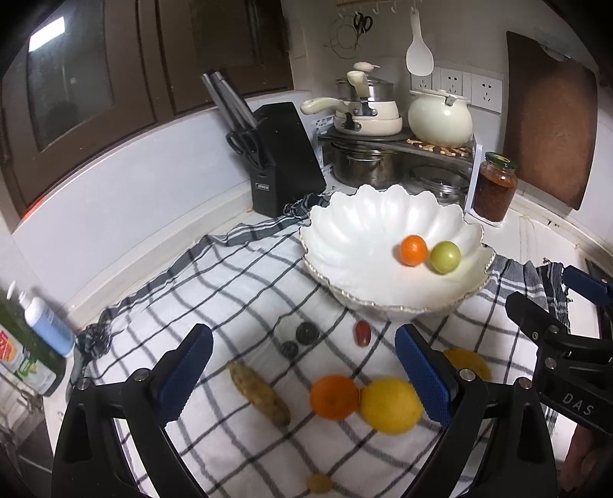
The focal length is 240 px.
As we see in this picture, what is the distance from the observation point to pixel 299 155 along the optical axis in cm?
45.7

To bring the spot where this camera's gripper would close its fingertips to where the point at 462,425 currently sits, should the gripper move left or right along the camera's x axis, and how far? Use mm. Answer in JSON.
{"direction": "right", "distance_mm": 43}

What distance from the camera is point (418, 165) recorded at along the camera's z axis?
1.811ft

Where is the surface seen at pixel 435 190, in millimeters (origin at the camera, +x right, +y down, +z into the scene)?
(296, -157, 456)

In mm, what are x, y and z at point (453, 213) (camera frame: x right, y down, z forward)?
(262, -82, 348)

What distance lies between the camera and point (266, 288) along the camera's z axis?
35.3 cm

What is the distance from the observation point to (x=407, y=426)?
6.20 inches

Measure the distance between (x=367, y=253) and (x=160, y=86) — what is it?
542 millimetres

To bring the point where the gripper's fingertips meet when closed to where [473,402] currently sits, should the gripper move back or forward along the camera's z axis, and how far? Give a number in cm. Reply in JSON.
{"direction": "back", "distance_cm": 8.3}

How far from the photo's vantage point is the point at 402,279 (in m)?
0.327

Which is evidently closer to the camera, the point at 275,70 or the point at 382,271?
the point at 382,271

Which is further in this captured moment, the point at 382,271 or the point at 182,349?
the point at 382,271

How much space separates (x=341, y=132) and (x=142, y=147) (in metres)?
0.452

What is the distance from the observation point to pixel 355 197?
418 mm

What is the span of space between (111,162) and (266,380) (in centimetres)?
43.0

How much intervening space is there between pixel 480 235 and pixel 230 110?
1.539 ft

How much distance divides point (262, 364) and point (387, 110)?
1.861 ft

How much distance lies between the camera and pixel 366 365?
0.245 m

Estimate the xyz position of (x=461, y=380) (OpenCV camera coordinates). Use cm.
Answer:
(5.4, 4.1, 6.0)

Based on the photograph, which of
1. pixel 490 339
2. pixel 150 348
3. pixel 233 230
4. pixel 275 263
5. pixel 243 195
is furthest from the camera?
pixel 243 195

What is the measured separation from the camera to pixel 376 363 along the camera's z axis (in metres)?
0.244

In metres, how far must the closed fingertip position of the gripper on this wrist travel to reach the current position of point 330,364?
0.152

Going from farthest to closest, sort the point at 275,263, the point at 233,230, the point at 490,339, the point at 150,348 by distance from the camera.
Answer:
1. the point at 233,230
2. the point at 275,263
3. the point at 150,348
4. the point at 490,339

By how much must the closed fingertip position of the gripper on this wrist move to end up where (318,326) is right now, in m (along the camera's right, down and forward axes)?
(0.018, 0.051, 0.162)

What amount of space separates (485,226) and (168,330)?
0.651 metres

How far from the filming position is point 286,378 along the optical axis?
0.245m

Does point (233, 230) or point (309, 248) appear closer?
point (309, 248)
